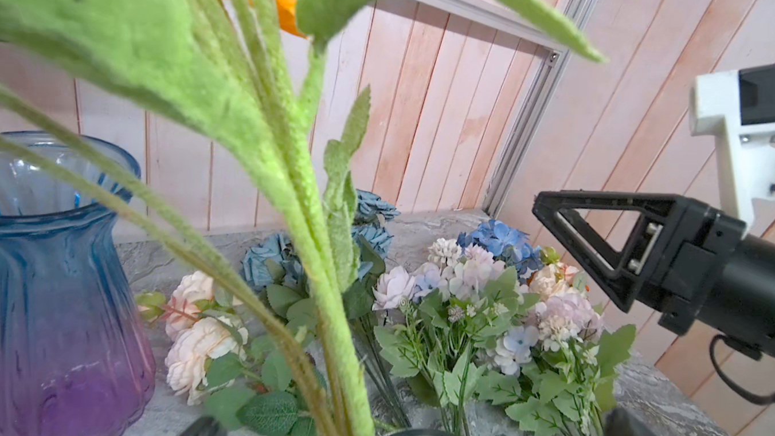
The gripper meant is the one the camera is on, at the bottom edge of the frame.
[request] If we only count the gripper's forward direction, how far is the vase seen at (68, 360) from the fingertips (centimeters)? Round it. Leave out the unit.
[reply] 13
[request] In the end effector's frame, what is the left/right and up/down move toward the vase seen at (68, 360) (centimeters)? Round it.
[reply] 23 to the left, then 11 down
